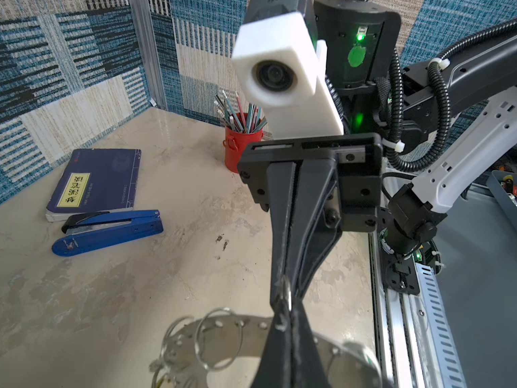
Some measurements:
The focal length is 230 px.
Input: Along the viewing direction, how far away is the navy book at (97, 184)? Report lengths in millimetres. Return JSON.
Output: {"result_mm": 473}
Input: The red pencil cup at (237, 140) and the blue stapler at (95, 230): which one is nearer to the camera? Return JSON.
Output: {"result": "blue stapler"}
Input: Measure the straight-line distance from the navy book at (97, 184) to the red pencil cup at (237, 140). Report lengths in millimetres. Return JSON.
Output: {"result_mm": 298}
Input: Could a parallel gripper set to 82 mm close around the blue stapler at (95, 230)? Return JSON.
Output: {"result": true}
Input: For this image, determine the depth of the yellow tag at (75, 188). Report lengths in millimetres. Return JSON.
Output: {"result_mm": 452}
